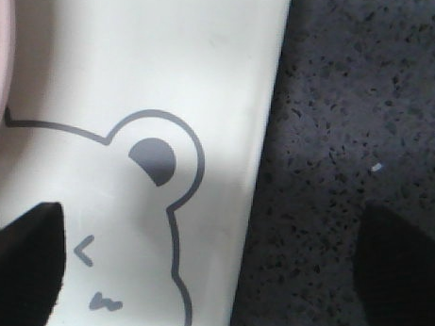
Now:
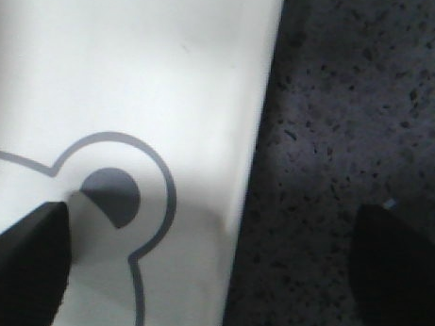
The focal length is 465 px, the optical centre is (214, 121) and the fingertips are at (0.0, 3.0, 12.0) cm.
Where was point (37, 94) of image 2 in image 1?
[94, 80]
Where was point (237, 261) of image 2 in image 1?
[253, 213]
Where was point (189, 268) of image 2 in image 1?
[215, 217]
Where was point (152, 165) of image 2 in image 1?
[185, 135]
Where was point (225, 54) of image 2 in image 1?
[243, 47]
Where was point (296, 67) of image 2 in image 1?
[300, 58]
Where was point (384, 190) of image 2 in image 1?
[372, 156]
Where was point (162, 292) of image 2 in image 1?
[193, 236]
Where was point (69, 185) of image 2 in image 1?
[119, 152]
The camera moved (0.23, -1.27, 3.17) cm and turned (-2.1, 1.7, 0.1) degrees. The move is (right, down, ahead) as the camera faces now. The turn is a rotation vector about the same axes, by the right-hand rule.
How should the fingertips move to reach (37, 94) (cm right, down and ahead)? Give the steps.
In image 1: (94, 80)
Lens distortion: small
With the camera's turn undone = (94, 80) rotated by (2.1, -1.7, -0.1) degrees = (79, 63)
Parallax in x = 79 - 37 = 42 px
Pixels from centre = 79 - 214 = -135 px
Depth = (focal length · move right - pixels from centre · move ahead) / parallax = (465 · 0.23 - (-135) · 3.17) / 42 = (106.95 - (-427.95)) / 42 = 534.9 / 42 = 12.7 cm
Right of the camera = (x - centre x) · depth / focal length = (37 - 214) · 12.7 / 465 = -4.8 cm
Down from the camera = (y - centre y) · depth / focal length = (94 - 121) · 12.7 / 465 = -0.7 cm
Offset = (right, down, depth) - fingertips = (-4.8, -0.7, 12.7) - (0.0, 3.0, 12.0) = (-4.8, -3.7, 0.7) cm
Between the fingers? no
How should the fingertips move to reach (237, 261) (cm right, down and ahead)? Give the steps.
In image 1: (253, 213)
Lens distortion: small
With the camera's turn undone = (253, 213) rotated by (2.1, -1.7, -0.1) degrees = (239, 195)
Parallax in y = 195 - 261 = -66 px
Pixels from centre = 195 - 121 = 74 px
Depth = (focal length · move down - pixels from centre · move ahead) / parallax = (465 · (-1.27) - 74 · 3.17) / (-66) = (-590.55 - 234.58) / (-66) = -825.13 / (-66) = 12.5 cm
Right of the camera = (x - centre x) · depth / focal length = (237 - 214) · 12.5 / 465 = 0.6 cm
Down from the camera = (y - centre y) · depth / focal length = (261 - 121) · 12.5 / 465 = 3.8 cm
Offset = (right, down, depth) - fingertips = (0.6, 3.8, 12.5) - (0.0, 3.0, 12.0) = (0.6, 0.8, 0.5) cm
Between the fingers? yes
